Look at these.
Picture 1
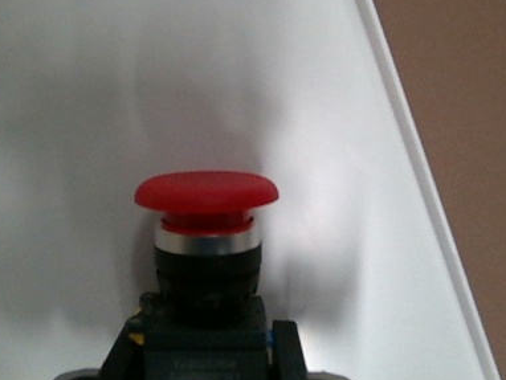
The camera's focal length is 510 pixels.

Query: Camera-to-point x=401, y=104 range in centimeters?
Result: 28.7 centimeters
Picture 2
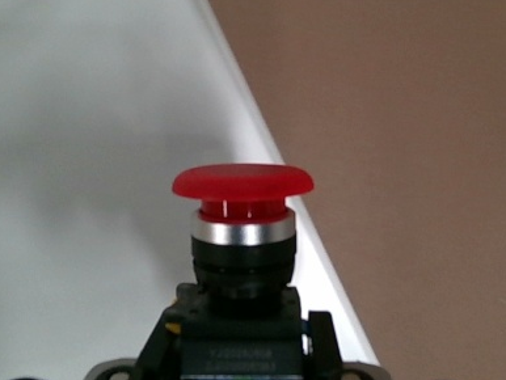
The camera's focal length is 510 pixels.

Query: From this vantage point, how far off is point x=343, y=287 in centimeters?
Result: 37.0 centimeters
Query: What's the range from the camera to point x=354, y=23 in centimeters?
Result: 35.4 centimeters
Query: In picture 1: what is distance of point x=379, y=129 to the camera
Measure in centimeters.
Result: 16.7 centimeters
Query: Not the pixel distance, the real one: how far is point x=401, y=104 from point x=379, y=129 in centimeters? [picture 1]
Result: 13.0 centimeters
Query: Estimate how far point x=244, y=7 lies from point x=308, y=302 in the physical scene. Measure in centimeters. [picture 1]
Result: 9.9 centimeters
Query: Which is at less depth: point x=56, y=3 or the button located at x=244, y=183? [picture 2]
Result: The button located at x=244, y=183
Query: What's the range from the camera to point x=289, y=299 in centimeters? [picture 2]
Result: 15.2 centimeters
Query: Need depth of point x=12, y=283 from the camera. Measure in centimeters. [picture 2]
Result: 23.3 centimeters
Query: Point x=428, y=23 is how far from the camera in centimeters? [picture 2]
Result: 35.7 centimeters
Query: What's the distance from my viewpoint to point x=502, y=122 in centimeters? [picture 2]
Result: 36.7 centimeters
